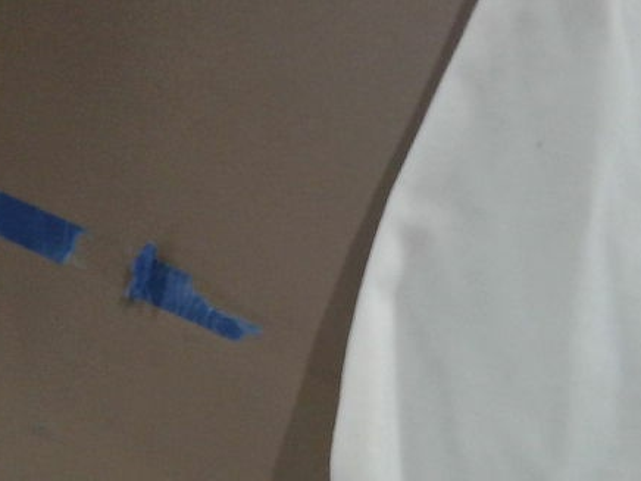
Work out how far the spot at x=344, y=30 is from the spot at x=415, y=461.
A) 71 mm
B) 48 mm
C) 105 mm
C
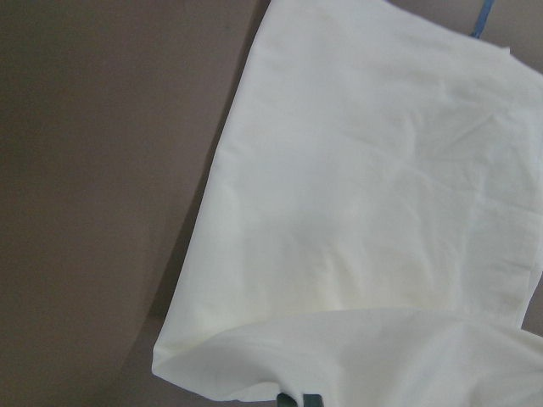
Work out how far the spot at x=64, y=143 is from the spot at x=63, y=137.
4 mm
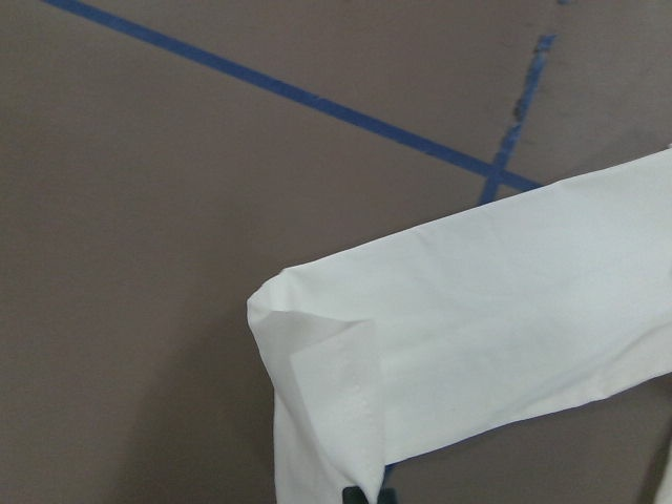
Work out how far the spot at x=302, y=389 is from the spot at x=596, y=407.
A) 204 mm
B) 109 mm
A
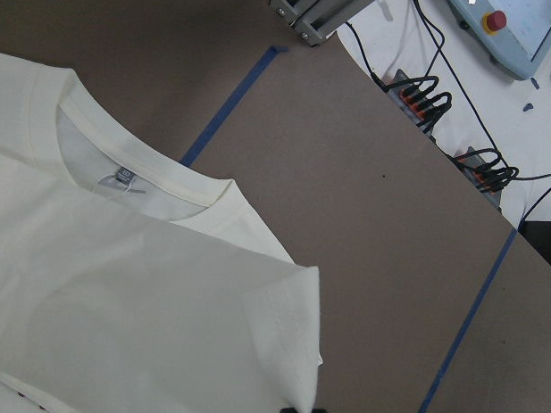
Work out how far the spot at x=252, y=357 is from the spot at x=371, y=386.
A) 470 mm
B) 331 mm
B
